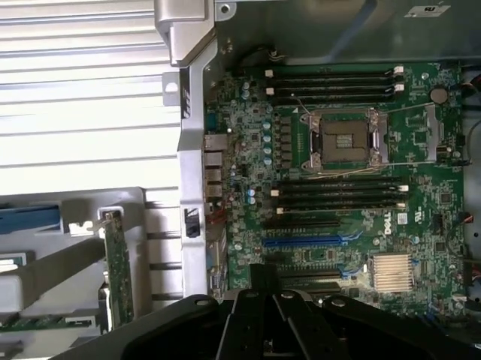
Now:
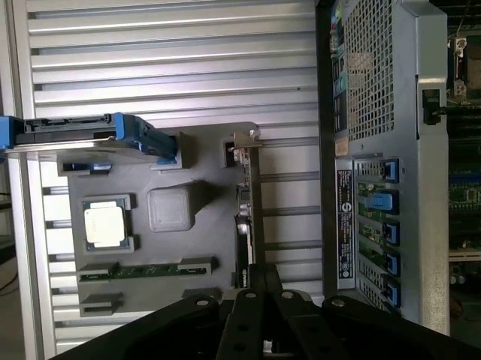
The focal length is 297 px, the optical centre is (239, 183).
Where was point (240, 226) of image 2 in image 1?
[104, 289]
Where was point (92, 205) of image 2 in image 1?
out of view
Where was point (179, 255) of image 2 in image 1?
[73, 306]
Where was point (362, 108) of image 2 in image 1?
hidden
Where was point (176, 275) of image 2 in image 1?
[65, 327]
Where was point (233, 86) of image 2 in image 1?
[122, 154]
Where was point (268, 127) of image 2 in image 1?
[154, 190]
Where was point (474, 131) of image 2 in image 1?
[330, 198]
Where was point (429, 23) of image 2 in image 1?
[188, 156]
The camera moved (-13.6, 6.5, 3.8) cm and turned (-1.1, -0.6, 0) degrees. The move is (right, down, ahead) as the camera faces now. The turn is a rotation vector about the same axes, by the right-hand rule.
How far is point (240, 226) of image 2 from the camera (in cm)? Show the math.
Same point in image 1: (104, 289)
Lens distortion: small
Without the rotation = (104, 289) rotated by (1.1, 0.6, 0) degrees = (109, 282)
Disparity in x = 109 - 240 = -131 px
Pixels from centre = 109 - 239 = -130 px
Depth = (focal length * move right - pixels from centre * move ahead) / disparity = (297 * (-13.6) - (-130) * 3.8) / (-131) = (-4039.2 - (-494)) / (-131) = -3545.2 / (-131) = 27.1 cm
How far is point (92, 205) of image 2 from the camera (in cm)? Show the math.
Same point in image 1: out of view, so can't triangulate
Depth ~ 32.1 cm
